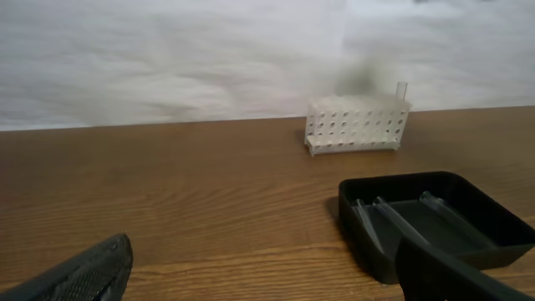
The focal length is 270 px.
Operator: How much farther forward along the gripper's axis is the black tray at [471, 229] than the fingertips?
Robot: 19.8 centimeters.
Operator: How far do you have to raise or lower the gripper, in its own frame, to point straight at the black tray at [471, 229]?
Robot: 16.6 centimeters down.
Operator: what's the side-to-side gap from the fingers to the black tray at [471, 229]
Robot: 26.0 centimeters right.
